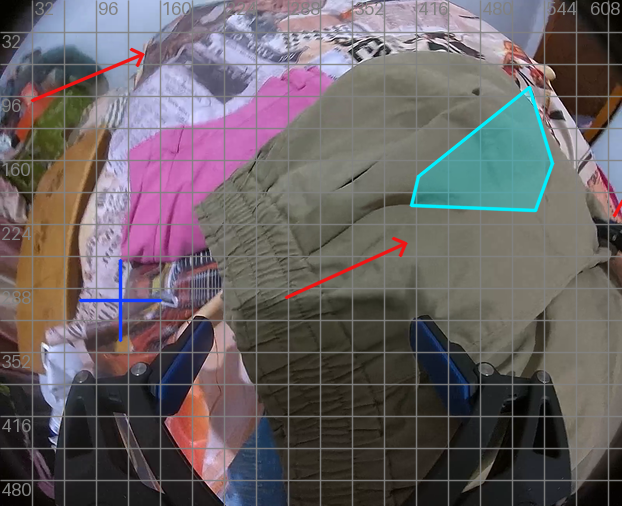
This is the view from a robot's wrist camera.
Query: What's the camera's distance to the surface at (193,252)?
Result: 180 mm.
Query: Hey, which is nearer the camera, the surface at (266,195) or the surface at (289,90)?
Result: The surface at (266,195).
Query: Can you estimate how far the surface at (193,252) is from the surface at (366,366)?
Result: 156 mm.
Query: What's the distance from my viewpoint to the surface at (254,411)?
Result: 126 mm.
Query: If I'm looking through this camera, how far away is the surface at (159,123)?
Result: 231 mm.
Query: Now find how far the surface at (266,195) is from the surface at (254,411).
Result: 136 mm.
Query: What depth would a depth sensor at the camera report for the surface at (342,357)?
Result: 100 mm.
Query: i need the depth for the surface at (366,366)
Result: 97 mm.
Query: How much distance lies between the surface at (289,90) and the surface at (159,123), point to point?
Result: 178 mm.
